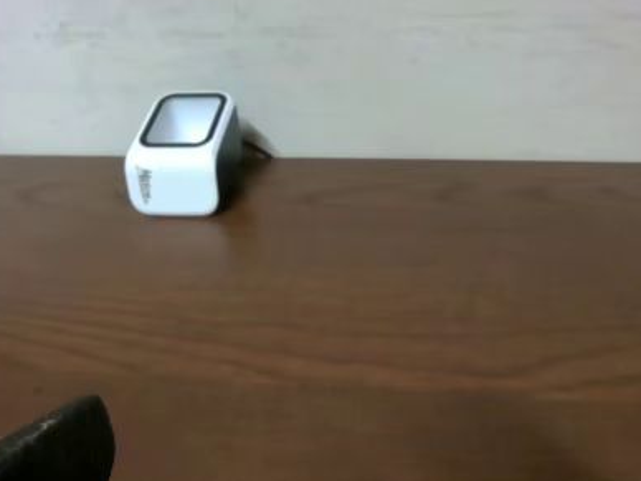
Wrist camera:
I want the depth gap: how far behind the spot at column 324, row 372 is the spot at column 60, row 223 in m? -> 0.199 metres
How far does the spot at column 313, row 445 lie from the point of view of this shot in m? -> 0.286 metres
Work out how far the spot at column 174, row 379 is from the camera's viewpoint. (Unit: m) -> 0.340 metres
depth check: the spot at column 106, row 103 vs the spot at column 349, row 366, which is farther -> The spot at column 106, row 103
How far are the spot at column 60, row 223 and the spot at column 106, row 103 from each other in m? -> 0.181 metres
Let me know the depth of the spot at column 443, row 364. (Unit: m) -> 0.327 metres
